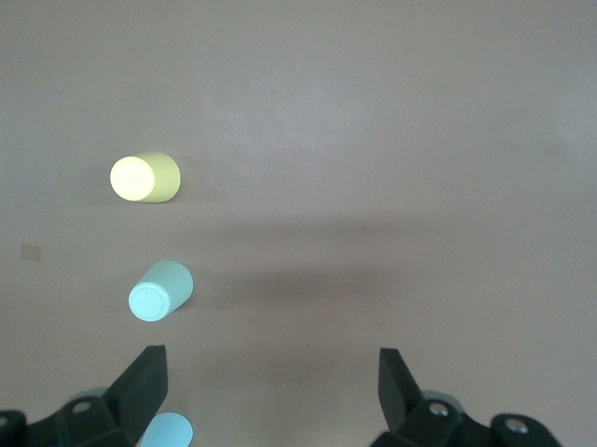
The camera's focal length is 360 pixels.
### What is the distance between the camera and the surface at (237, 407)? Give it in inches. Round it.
23 inches.

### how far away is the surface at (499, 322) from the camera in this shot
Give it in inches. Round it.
23 inches.

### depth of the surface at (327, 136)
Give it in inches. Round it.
21 inches.

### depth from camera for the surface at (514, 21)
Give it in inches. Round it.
20 inches.

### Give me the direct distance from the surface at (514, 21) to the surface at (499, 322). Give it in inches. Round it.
18 inches.

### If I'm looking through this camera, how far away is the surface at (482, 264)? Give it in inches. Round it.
22 inches.

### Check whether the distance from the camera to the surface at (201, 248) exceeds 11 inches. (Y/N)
Y.

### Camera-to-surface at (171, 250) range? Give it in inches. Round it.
22 inches.

